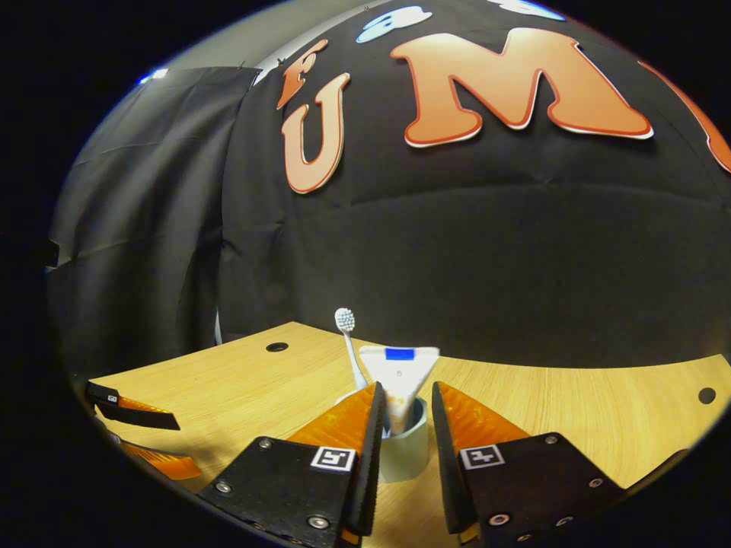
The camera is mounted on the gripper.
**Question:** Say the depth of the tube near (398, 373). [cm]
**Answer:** About 14.8 centimeters.

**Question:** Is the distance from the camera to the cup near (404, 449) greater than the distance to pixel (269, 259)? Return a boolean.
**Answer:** False

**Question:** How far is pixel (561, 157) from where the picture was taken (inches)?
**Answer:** Roughly 7.0 inches.

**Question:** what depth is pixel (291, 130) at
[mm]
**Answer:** It's 506 millimeters away.

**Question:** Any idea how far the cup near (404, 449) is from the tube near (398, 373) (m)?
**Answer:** About 0.067 meters, straight-line.

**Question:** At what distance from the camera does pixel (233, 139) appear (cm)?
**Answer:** Roughly 64.5 centimeters from the viewpoint.

